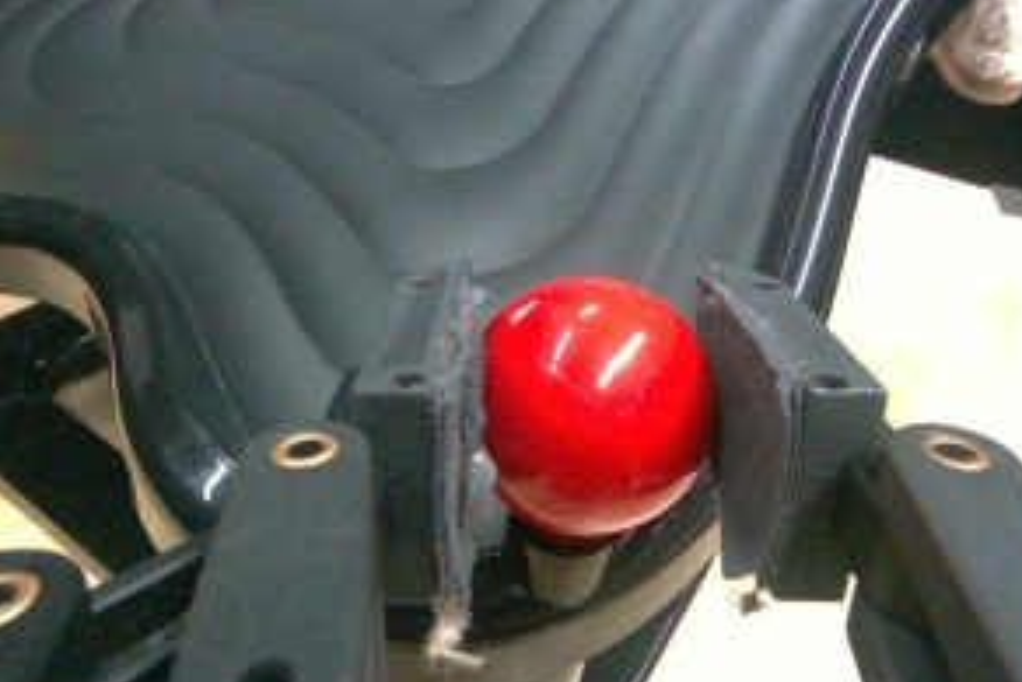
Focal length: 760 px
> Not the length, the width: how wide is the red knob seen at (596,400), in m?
Looks like 0.028 m.
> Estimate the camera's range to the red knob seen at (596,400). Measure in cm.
The camera is 9.0 cm from the red knob seen at (596,400).
